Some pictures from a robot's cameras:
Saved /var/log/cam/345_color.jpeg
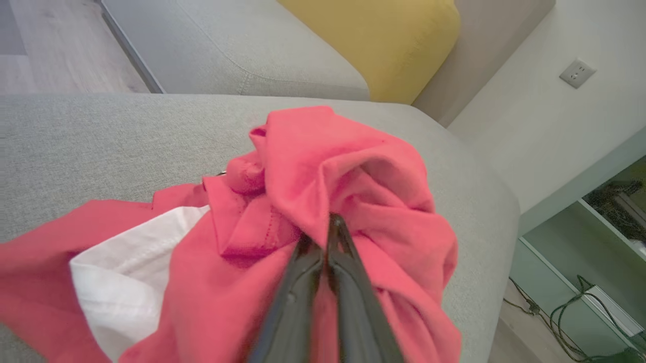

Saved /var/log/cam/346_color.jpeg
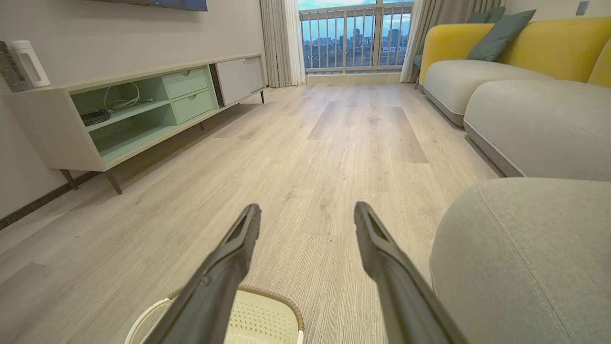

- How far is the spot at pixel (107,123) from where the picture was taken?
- Maybe 43.5 inches.
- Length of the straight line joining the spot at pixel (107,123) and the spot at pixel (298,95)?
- Somewhere around 88.5 inches.
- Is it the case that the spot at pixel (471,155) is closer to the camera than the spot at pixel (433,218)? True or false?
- False
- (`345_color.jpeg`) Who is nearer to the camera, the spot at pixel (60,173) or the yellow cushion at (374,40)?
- It's the spot at pixel (60,173).
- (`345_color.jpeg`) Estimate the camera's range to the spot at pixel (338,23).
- 37.7 inches, roughly.
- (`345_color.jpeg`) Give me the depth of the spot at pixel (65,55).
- Roughly 32.4 inches from the viewpoint.
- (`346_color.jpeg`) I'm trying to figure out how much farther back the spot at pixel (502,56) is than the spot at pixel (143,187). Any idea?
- That's about 31.8 inches.
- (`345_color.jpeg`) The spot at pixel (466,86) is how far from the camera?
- I'd say 35.1 inches.
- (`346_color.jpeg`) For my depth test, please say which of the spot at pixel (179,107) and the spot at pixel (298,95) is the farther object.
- The spot at pixel (298,95) is more distant.
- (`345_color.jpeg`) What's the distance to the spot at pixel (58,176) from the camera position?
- 7.2 inches, roughly.
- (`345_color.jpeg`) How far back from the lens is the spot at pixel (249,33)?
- Looks like 24.7 inches.
